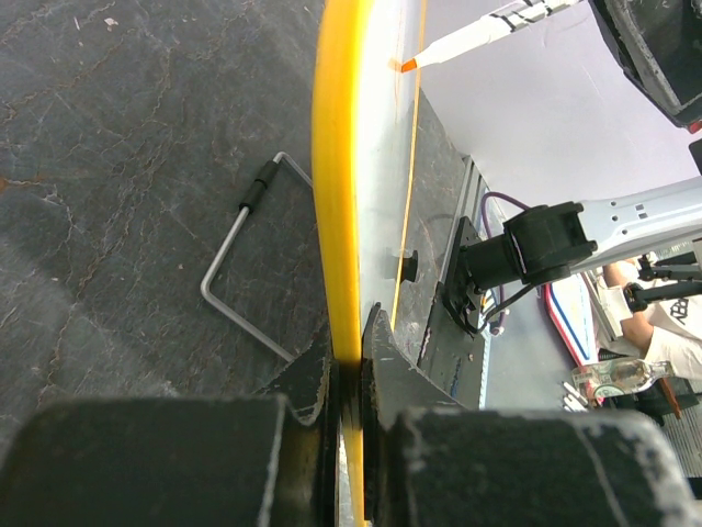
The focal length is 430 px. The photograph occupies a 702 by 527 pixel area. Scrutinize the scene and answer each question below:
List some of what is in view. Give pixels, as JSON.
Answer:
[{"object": "wire stand", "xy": [225, 248]}]

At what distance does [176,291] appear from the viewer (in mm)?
233

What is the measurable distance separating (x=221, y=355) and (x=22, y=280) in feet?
0.330

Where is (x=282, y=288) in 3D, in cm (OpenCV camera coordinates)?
(-5.2, 1.6, 29.9)

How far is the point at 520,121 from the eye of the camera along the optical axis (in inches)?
29.23

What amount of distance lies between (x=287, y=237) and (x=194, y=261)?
85mm

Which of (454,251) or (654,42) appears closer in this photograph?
(654,42)

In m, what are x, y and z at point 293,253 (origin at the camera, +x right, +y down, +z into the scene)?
(-0.048, -0.009, 0.320)

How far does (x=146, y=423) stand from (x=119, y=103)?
263 mm

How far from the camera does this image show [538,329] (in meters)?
0.782

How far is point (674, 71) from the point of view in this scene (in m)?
0.178

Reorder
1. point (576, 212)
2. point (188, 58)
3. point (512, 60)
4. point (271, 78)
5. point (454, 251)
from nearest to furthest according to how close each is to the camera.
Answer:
1. point (188, 58)
2. point (271, 78)
3. point (576, 212)
4. point (454, 251)
5. point (512, 60)

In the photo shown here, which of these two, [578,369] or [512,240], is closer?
[512,240]

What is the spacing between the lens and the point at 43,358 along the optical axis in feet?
0.576

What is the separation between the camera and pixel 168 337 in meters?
0.221

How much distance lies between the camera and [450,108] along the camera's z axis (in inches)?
29.65

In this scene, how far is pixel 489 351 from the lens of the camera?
1.851 feet

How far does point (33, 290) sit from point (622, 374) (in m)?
0.916
